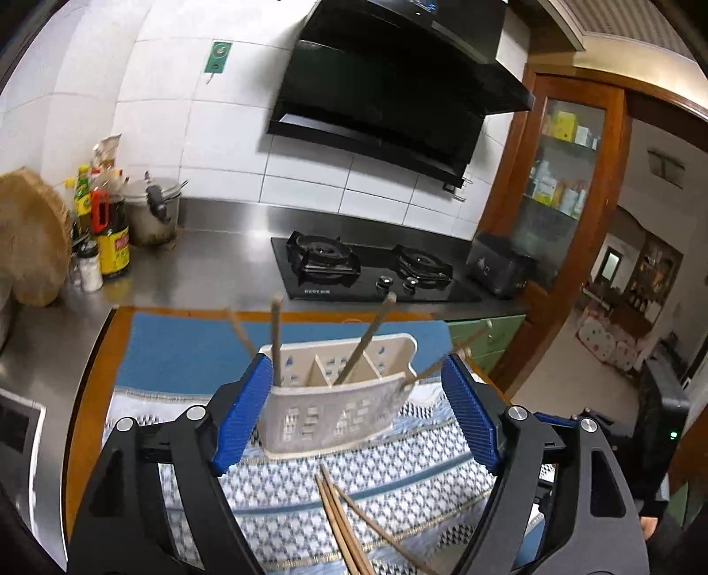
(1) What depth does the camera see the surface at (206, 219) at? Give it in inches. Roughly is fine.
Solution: 35
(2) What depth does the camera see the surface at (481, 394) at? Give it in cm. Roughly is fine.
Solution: 9
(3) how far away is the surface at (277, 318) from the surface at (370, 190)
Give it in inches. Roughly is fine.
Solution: 41
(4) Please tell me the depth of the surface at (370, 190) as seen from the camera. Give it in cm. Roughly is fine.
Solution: 111
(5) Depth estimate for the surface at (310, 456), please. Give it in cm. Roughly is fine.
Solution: 30
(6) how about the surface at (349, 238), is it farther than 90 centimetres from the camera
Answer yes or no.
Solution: Yes
